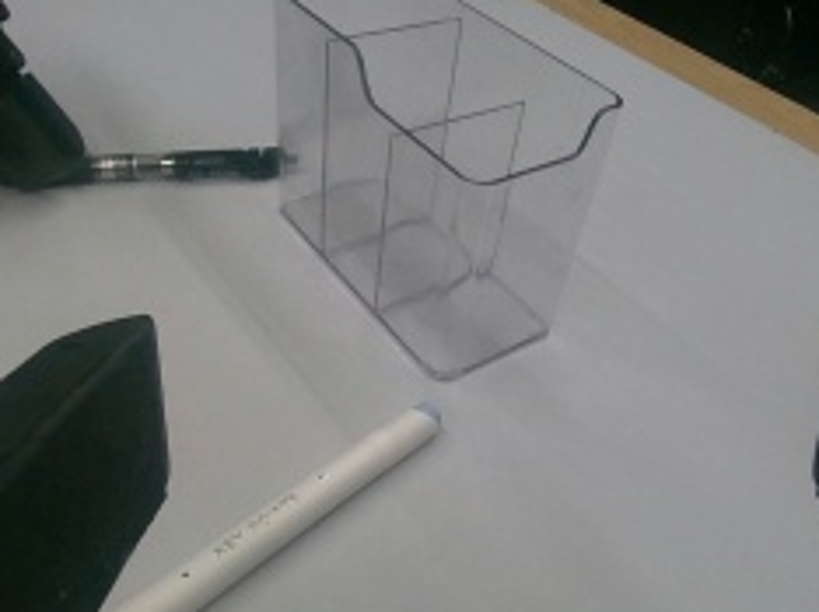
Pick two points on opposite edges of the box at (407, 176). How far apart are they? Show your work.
Actual size: about 12.1 cm
Edge pixels: (367, 307), (461, 6)
Size in pixels = sqrt((461 - 367)^2 + (307 - 6)^2) = 315 px
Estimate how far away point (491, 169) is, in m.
0.288
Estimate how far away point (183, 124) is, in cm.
39.6
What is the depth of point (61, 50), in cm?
43.9
